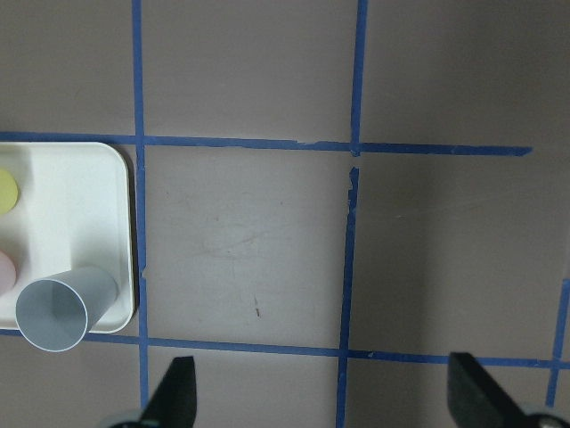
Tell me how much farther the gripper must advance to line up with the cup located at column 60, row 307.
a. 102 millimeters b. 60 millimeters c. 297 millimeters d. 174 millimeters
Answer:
c.
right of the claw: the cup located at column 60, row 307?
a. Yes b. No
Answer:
b.
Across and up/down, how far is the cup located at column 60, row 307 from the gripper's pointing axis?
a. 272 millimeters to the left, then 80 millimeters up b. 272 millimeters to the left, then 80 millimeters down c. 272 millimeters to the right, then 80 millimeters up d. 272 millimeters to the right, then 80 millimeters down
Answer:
b.
